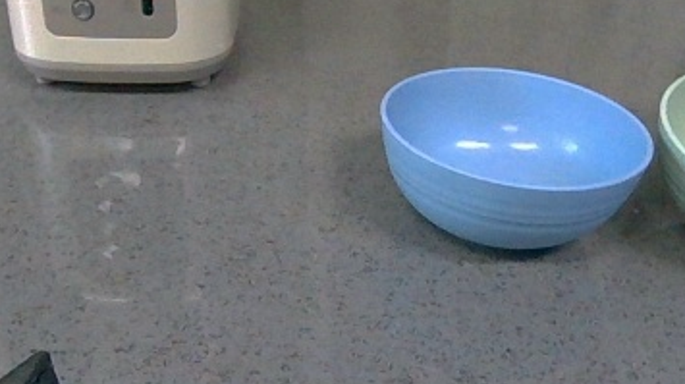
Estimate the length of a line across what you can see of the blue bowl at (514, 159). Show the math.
Actual span ~ 12.4 cm
Edge pixels: (388, 158), (651, 158)
Apparent span = 651 - 388 = 263 px
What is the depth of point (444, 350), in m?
0.322
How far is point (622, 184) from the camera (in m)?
0.339
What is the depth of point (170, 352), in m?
0.314
